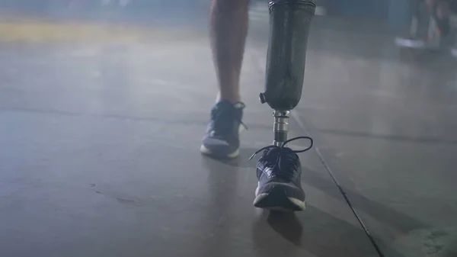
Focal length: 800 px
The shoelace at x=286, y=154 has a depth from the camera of 178 cm.
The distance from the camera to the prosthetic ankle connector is 180 cm.
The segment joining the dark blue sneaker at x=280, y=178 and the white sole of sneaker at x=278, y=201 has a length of 6 cm.
